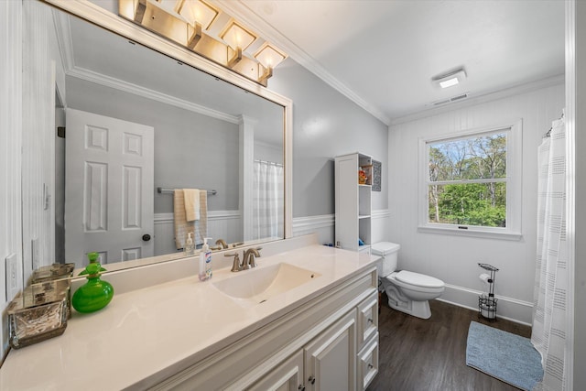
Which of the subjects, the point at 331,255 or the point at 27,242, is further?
the point at 331,255

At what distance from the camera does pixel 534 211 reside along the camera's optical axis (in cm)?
216

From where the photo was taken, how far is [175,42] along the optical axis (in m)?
1.10

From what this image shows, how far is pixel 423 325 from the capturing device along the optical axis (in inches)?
83.6

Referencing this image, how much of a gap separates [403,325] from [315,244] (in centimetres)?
128

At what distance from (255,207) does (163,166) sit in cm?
59

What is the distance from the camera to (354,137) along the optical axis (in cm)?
241

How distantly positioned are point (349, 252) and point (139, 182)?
1369 mm

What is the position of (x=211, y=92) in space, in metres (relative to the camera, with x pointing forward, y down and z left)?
(1.25, -0.60, 0.48)

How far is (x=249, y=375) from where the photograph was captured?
67cm

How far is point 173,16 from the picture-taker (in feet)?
3.53

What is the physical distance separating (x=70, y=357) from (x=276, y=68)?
1.79 m

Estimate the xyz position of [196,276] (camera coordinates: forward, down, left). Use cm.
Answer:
(109, 41, 49)

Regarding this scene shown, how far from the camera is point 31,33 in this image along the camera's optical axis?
0.71 m

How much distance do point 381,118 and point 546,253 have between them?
210cm

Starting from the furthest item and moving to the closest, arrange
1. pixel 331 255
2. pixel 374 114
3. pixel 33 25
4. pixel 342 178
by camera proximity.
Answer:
pixel 374 114 → pixel 342 178 → pixel 331 255 → pixel 33 25

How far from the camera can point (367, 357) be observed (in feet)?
4.33

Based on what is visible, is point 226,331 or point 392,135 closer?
point 226,331

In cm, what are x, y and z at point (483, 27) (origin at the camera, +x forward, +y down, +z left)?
(147, -116, -132)

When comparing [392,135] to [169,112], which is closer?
[169,112]

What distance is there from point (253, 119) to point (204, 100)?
332 millimetres

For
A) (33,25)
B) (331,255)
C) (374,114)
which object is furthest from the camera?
(374,114)

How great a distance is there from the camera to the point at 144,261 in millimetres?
981
